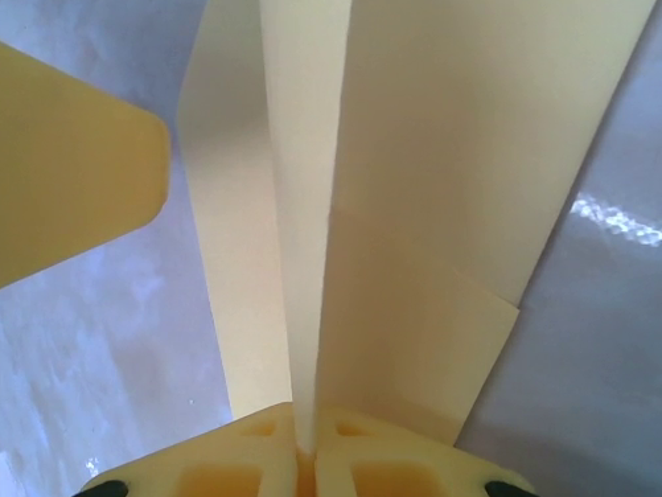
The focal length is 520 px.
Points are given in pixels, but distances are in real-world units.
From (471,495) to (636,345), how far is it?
0.102 ft

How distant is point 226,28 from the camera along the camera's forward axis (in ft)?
0.40

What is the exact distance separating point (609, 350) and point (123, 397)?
0.411 ft

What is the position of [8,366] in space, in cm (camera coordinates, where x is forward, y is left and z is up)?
(19.5, 12.5, -4.6)

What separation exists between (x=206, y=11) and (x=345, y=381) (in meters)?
0.09

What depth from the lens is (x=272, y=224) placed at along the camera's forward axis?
0.366 feet

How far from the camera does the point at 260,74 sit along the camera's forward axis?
0.374 ft

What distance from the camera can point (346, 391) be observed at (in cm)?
9.7

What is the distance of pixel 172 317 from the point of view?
0.437ft

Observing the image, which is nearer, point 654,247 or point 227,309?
point 654,247

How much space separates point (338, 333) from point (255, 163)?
0.04m

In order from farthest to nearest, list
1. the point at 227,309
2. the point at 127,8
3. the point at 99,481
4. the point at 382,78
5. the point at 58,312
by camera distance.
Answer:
the point at 58,312
the point at 127,8
the point at 227,309
the point at 382,78
the point at 99,481

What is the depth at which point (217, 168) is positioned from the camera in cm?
12.2

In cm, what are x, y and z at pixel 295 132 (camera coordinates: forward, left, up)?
(10.7, 0.7, 2.4)

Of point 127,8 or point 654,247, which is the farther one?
point 127,8

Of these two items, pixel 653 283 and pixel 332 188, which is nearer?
pixel 653 283

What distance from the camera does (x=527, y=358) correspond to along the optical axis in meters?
0.08

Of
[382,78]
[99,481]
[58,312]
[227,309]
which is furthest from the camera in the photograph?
[58,312]

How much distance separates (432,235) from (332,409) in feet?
0.11

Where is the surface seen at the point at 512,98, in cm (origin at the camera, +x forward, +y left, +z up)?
(8.2, -2.8, 2.3)

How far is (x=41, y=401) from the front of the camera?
178mm

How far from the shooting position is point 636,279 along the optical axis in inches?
2.83
